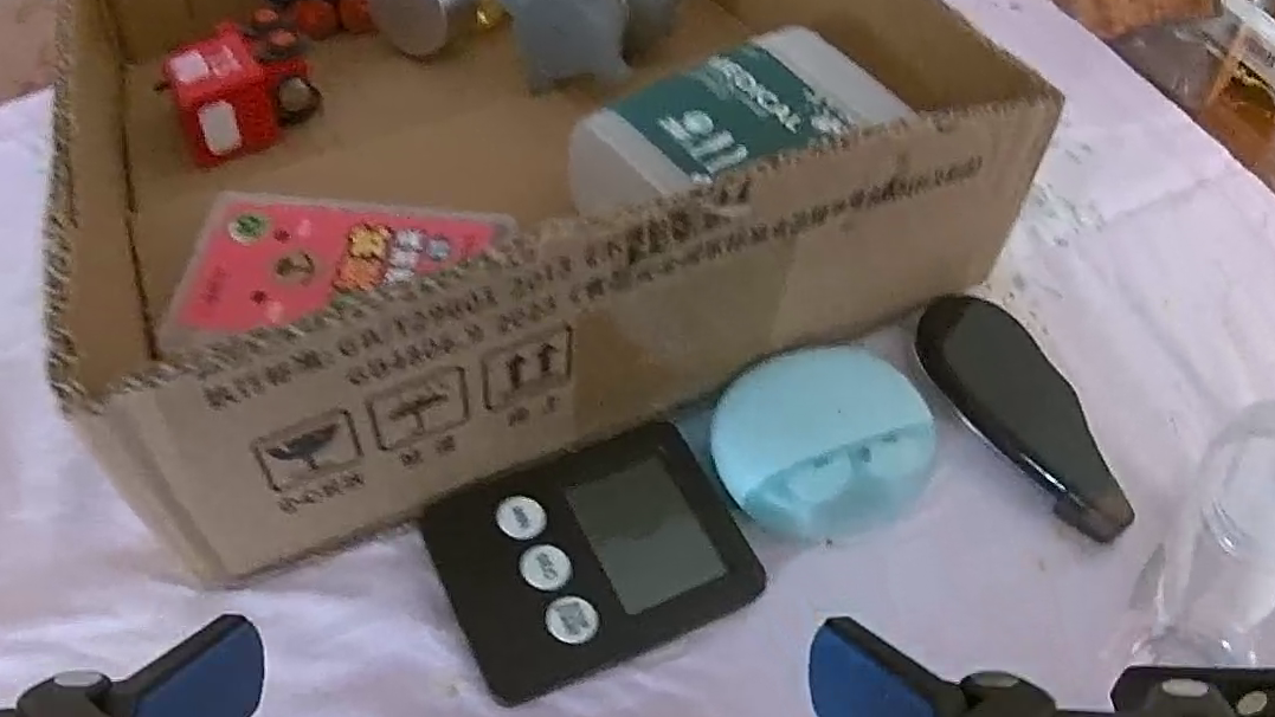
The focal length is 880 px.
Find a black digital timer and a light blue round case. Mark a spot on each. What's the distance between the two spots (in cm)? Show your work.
Black digital timer: at (591, 559), depth ≈ 19.8 cm
Light blue round case: at (826, 451), depth ≈ 20.0 cm
Difference in the image plane ≈ 6.1 cm
Depth difference = 20.0 - 19.8 = 0.2 cm
Total distance = √(difference in the image plane² + depth difference²) = √(6.1² + 0.2²) = 6.1 cm
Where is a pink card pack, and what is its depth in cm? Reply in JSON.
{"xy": [334, 256], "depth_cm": 22.7}
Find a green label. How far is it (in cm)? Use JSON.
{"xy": [731, 114], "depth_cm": 21.7}
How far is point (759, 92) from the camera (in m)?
0.22
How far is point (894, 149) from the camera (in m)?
0.18
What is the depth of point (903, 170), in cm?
18.7
